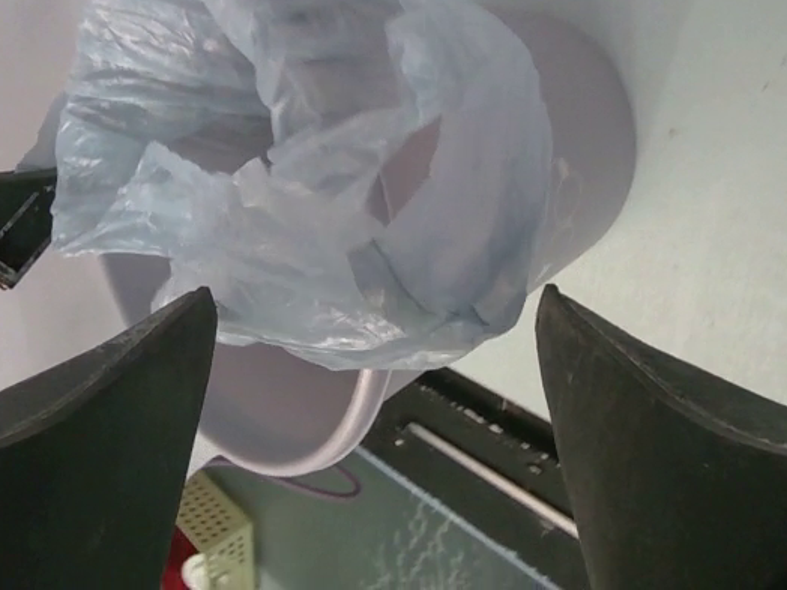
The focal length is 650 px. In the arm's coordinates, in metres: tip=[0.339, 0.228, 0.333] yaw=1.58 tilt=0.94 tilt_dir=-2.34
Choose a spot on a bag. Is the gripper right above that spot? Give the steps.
Bag: at (293, 140)
Spot straight below the gripper: (764, 146)
Offset right in the picture ≈ -0.079 m
Offset up in the picture ≈ 0.025 m
Picture right, in the arm's axes = (cos(yaw), sin(yaw)) = (cos(1.58), sin(1.58)) = (-0.009, 1.000)
Picture up, in the arm's axes = (-sin(yaw), cos(yaw)) = (-1.000, -0.009)
Move = offset right * picture right + offset up * picture up = -0.079 * (-0.009, 1.000) + 0.025 * (-1.000, -0.009) = (-0.024, -0.079) m
Target = tip + move = (0.339, 0.228) + (-0.024, -0.079) = (0.315, 0.149) m
Distance to move = sqrt((-0.024)^2 + (-0.079)^2) = 0.083 m
Lined up (within 0.02 m)? 0.083 >= 0.02, so no
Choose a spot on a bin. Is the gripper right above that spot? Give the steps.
Bin: at (587, 123)
Spot straight below the gripper: (764, 146)
Offset right in the picture ≈ -0.096 m
Offset up in the picture ≈ 0.007 m
Picture right, in the arm's axes = (cos(yaw), sin(yaw)) = (cos(1.58), sin(1.58)) = (-0.009, 1.000)
Picture up, in the arm's axes = (-sin(yaw), cos(yaw)) = (-1.000, -0.009)
Move = offset right * picture right + offset up * picture up = -0.096 * (-0.009, 1.000) + 0.007 * (-1.000, -0.009) = (-0.006, -0.096) m
Target = tip + move = (0.339, 0.228) + (-0.006, -0.096) = (0.333, 0.132) m
Distance to move = sqrt((-0.006)^2 + (-0.096)^2) = 0.096 m
Lined up (within 0.02 m)? 0.096 >= 0.02, so no
